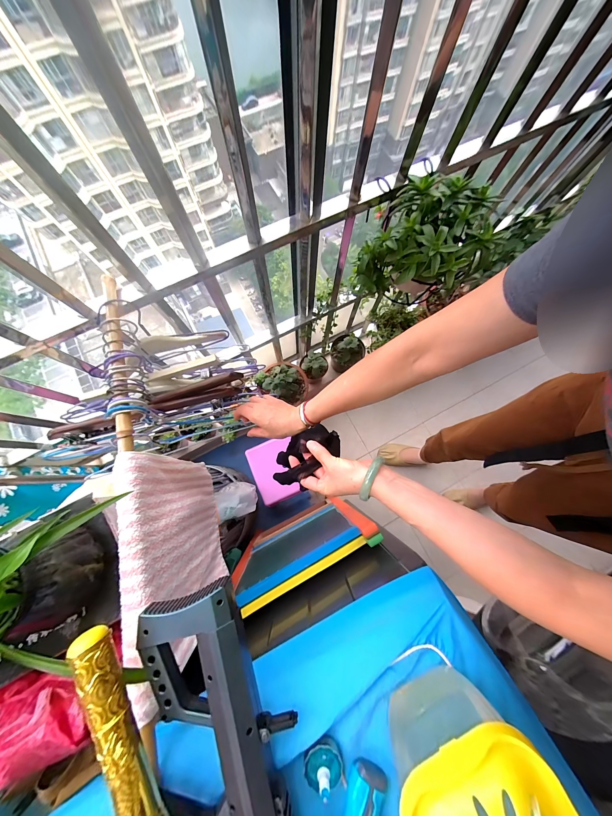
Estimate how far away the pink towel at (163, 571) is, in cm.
43.4
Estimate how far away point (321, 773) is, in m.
0.248
